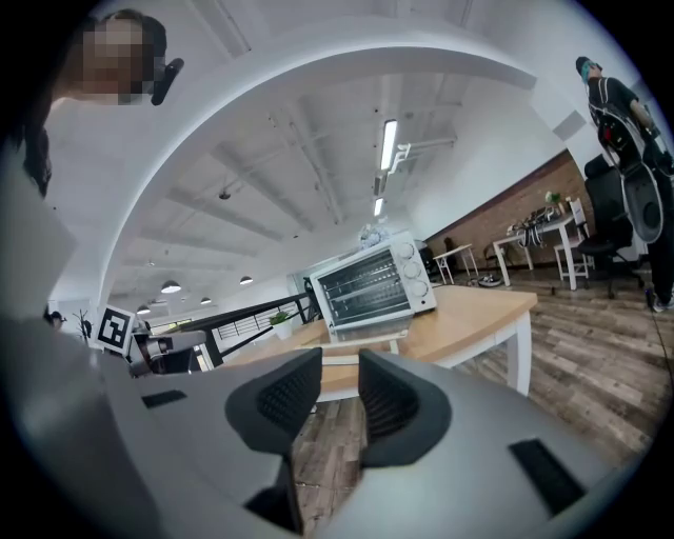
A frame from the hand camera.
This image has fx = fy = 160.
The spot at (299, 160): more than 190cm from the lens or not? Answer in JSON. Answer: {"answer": true}
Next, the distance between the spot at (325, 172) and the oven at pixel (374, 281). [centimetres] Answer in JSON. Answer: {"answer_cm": 352.2}
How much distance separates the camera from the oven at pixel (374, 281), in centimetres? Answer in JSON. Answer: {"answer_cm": 55.1}
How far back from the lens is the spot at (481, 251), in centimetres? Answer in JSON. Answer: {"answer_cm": 307.3}
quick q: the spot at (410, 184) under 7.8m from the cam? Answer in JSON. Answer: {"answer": true}
